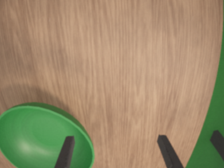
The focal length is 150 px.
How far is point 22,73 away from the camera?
19.9cm

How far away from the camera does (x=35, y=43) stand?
18.5 cm

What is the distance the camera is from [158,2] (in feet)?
0.579

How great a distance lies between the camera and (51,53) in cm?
19.3

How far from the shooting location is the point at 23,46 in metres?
0.185

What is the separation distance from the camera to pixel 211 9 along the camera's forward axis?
180 millimetres

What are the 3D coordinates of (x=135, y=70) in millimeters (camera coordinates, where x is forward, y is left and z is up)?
(211, -32, 19)

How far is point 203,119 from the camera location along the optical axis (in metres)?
0.253

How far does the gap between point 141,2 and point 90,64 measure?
0.107 m

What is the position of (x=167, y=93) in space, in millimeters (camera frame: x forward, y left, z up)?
(227, -86, -13)

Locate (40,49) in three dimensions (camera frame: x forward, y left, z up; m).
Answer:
(0.189, 0.095, 0.050)

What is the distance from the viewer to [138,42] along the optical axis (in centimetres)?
19.6

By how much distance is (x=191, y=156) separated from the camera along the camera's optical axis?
1547 millimetres

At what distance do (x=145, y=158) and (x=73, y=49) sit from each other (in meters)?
0.246
